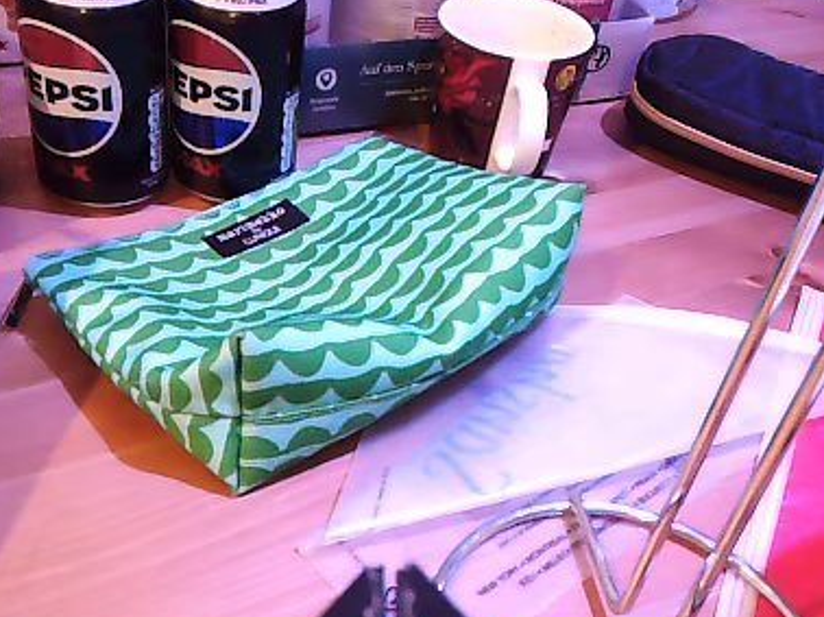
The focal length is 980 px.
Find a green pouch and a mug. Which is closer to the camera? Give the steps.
Green pouch: pixel (258, 343), depth ~ 34.0 cm
Mug: pixel (513, 49), depth ~ 50.2 cm
Depths: 34.0 < 50.2
Answer: green pouch
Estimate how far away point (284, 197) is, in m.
0.486
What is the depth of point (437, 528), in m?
0.365
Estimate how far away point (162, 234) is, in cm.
45.2
